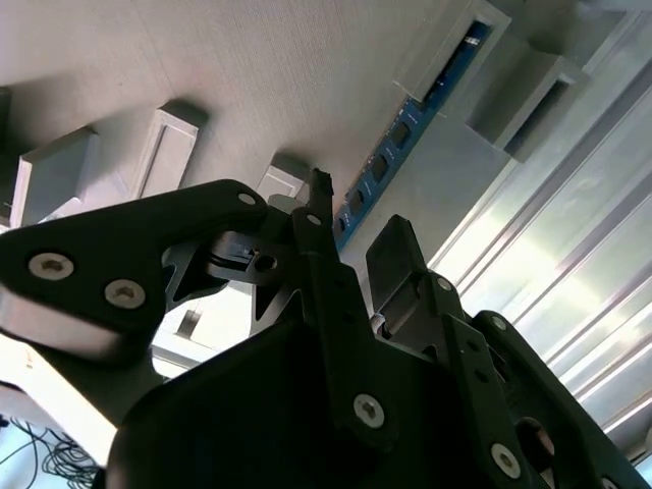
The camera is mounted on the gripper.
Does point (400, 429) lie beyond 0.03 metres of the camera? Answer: yes
